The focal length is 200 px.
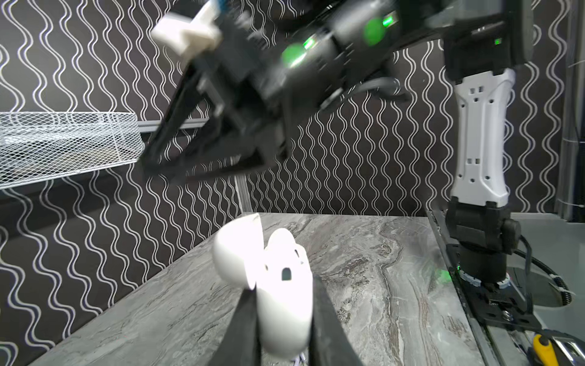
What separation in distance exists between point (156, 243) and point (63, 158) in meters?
0.35

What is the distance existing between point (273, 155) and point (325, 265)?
1.382 feet

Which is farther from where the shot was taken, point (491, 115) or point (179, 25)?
point (491, 115)

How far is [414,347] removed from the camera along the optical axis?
29.3 centimetres

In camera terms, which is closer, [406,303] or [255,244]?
[255,244]

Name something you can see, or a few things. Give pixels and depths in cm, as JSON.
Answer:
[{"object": "charging case", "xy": [285, 301], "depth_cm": 6.6}]

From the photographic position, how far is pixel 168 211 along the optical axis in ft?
2.21

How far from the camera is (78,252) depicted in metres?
0.48

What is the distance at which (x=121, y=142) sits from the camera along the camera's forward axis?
0.45m

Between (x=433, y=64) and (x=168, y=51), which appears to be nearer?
(x=168, y=51)

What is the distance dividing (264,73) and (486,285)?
47.7cm

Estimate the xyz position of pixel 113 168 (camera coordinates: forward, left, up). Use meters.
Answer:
(0.553, 0.470, 0.005)

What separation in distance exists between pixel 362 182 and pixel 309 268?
0.69 m

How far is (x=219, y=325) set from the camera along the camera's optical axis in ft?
1.26

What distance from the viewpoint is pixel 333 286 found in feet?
1.40

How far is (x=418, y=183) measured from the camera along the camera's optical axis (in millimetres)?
649

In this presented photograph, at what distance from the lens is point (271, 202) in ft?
3.04

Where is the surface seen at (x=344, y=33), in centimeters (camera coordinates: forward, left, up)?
(13.6, -3.8, 8.5)
